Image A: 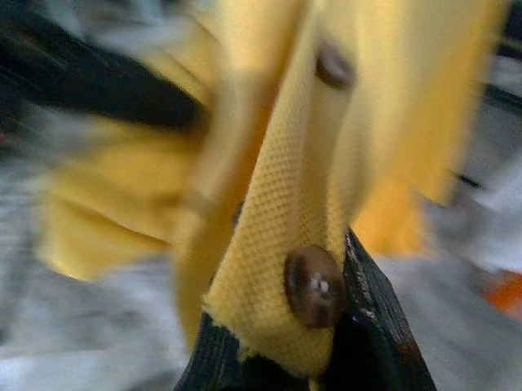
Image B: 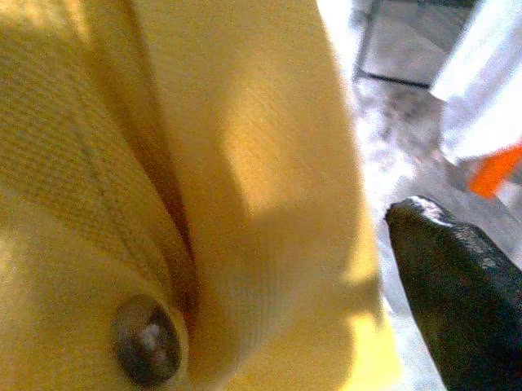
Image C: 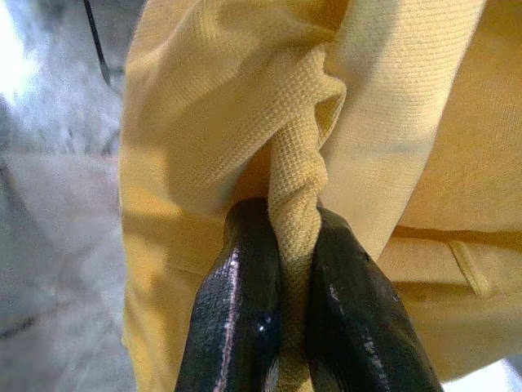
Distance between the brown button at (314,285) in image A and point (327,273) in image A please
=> 0.3 cm.
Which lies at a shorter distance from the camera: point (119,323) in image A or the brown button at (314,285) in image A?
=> The brown button at (314,285) in image A.
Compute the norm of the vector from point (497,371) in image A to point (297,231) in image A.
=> 104.1 cm.
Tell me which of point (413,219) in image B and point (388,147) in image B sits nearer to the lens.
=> Point (413,219) in image B.
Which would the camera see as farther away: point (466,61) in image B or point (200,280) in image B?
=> Point (466,61) in image B.
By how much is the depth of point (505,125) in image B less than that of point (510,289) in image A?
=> 29.8 cm.
